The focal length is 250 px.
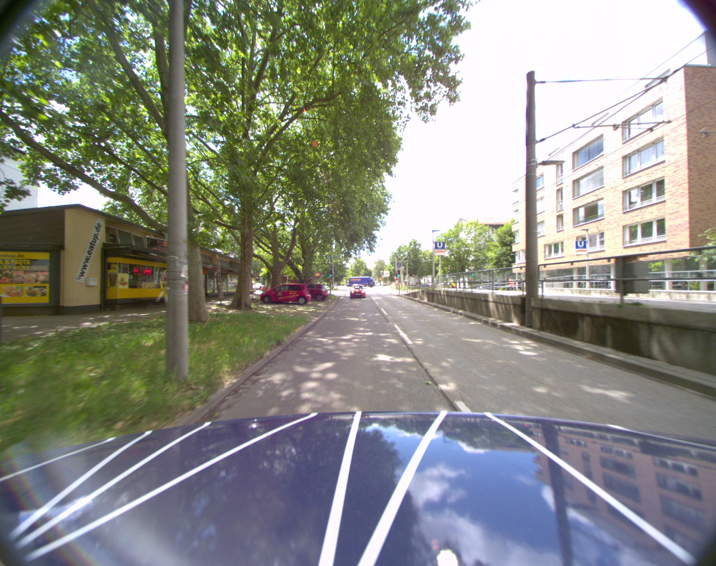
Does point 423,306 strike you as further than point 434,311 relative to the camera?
Yes

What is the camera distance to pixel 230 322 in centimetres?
835

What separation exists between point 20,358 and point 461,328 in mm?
10256

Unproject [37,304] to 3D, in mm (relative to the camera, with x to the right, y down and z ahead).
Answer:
(-12120, 714, 9452)

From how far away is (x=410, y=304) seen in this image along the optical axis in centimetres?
1799

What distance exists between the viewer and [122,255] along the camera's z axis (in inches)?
441

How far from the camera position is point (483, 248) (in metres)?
50.3

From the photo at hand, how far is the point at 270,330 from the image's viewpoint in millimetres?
7715

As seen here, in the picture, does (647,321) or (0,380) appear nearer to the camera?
(0,380)

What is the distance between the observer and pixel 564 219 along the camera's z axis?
26.5m

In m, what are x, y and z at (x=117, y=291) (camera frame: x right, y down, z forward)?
(-10.90, 0.24, 11.33)

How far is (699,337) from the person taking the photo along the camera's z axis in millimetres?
3459

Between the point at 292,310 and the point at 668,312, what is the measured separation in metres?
14.1

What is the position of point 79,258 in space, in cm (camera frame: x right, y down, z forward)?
(-1122, -109, 1009)

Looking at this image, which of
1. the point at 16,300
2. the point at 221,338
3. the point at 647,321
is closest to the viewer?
the point at 647,321

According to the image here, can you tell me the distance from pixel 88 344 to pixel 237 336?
301 cm

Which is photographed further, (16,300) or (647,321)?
(16,300)

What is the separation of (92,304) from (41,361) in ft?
29.0

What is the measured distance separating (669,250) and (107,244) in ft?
109

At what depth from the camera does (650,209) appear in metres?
18.2

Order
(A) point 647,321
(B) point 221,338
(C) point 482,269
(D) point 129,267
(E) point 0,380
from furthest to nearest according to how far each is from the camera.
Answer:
1. (C) point 482,269
2. (D) point 129,267
3. (B) point 221,338
4. (A) point 647,321
5. (E) point 0,380

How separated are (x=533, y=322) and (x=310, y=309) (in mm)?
11809

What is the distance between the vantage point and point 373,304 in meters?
19.4
